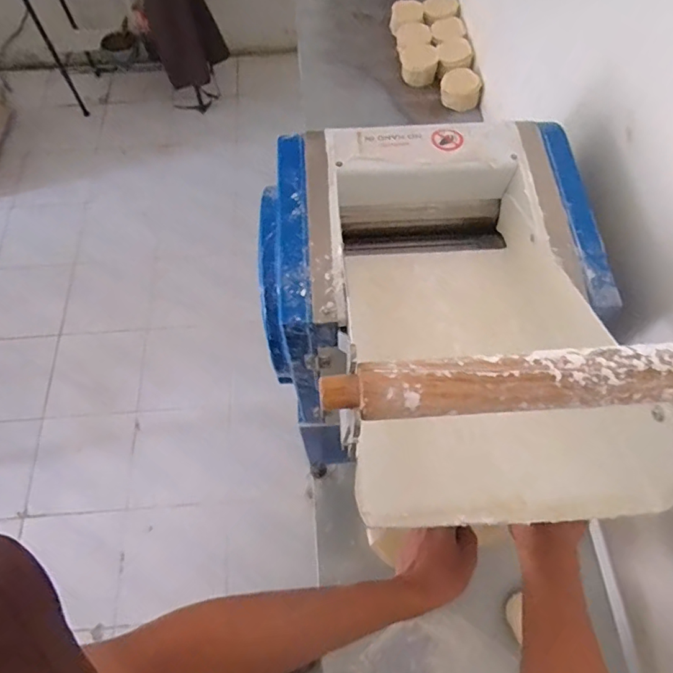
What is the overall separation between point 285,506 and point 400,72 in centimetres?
114.6

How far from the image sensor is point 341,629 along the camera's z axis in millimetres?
433

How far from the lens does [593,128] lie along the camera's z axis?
61.8 centimetres

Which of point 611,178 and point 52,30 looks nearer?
point 611,178

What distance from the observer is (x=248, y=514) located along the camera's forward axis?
4.485 ft

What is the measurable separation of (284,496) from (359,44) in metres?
1.18

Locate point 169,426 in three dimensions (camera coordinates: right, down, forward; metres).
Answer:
(-0.532, 0.287, 1.539)

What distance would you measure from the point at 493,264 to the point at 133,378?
1352mm

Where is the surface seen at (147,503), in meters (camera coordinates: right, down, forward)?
(-0.562, 0.495, 1.438)

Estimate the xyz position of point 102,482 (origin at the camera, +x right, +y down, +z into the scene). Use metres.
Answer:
(-0.708, 0.441, 1.465)

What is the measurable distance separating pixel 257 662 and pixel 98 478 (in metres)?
1.27

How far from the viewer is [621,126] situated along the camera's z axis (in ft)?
1.91

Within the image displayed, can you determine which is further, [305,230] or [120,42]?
[120,42]

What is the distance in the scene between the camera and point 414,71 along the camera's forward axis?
3.613 ft

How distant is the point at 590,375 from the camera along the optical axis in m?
0.22

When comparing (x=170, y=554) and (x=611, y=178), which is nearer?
(x=611, y=178)

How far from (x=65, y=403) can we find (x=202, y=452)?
1.538 feet

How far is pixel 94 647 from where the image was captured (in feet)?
1.10

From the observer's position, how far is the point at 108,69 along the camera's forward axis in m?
2.20

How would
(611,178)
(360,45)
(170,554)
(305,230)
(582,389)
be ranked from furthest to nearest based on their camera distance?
(170,554)
(360,45)
(611,178)
(305,230)
(582,389)

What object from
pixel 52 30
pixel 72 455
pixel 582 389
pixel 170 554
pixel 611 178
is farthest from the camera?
pixel 52 30

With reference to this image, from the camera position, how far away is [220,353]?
1.63 metres

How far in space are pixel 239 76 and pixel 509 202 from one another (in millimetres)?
2165
